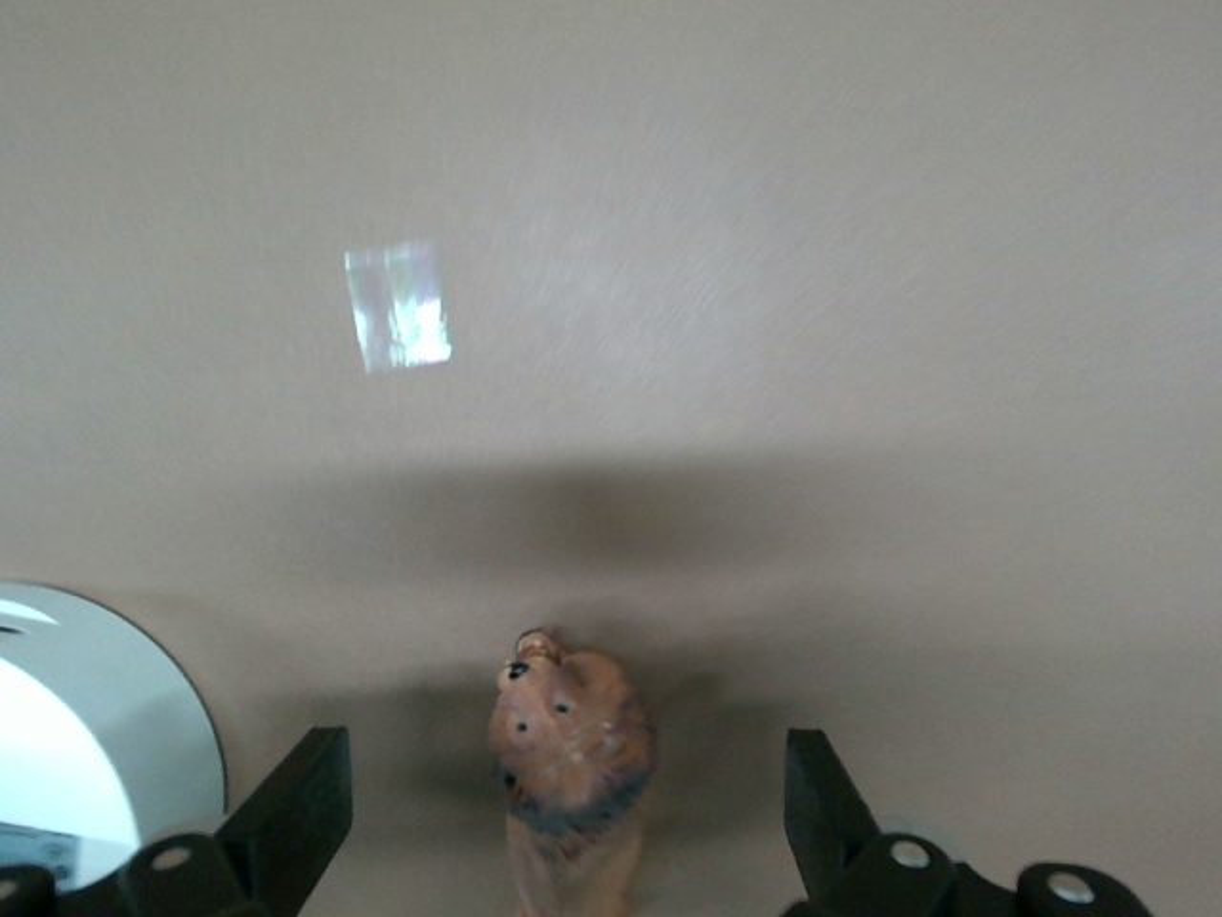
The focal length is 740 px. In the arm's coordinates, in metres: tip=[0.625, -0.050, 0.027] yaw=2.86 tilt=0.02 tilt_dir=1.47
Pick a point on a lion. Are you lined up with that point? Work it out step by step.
Lion: pixel (566, 763)
Spot straight below the gripper: (570, 746)
Error right in the image ~ 0.001 m
Error up in the image ~ 0.011 m (as if seen from straight overhead; perspective puts the point's pixel below the landing spot)
Image right, in the arm's axes = (cos(yaw), sin(yaw)) = (cos(2.86), sin(2.86)) = (-0.961, 0.278)
Image up, in the arm's axes = (-sin(yaw), cos(yaw)) = (-0.278, -0.961)
Move = error right * image right + error up * image up = 0.001 * (-0.961, 0.278) + 0.011 * (-0.278, -0.961) = (-0.004, -0.010) m
Goal = tip + move = (0.625, -0.050) + (-0.004, -0.010) = (0.621, -0.060) m
Distance to move = sqrt((-0.004)**2 + (-0.010)**2) = 0.011 m
Lined up (within 0.02 m)? 0.011 < 0.02, so yes
